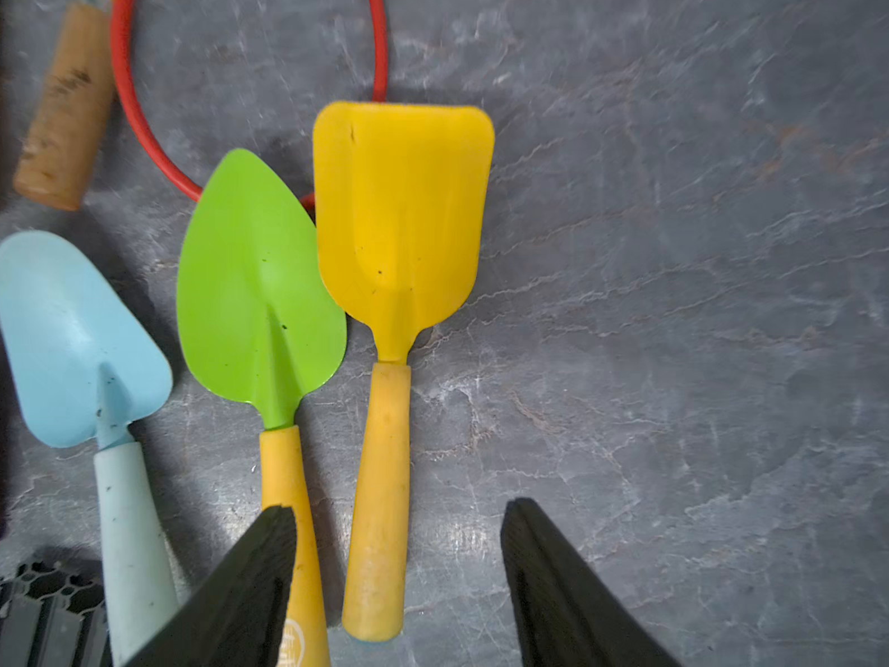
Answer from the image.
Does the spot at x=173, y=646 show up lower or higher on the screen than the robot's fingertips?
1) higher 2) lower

2)

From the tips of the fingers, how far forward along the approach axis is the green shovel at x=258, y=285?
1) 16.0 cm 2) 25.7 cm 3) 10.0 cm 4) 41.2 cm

3)

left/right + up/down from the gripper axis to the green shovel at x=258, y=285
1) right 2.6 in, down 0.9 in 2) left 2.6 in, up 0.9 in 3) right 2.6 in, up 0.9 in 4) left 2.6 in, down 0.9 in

2)

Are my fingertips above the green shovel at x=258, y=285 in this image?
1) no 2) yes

1)

